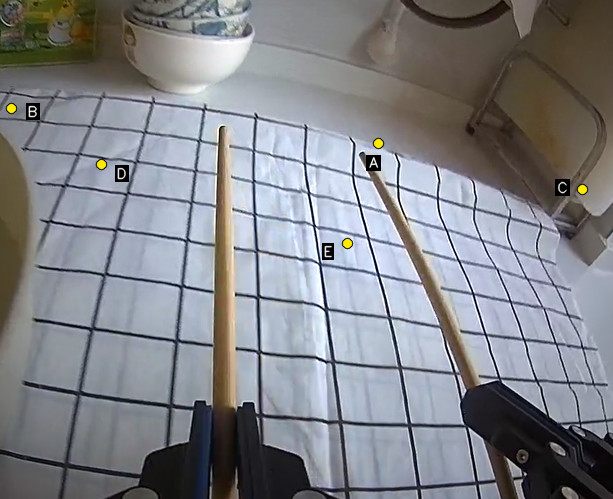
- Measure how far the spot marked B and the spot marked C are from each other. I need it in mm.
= 620
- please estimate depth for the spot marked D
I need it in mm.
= 309
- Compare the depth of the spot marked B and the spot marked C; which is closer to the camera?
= spot marked B
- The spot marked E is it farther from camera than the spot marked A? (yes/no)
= No
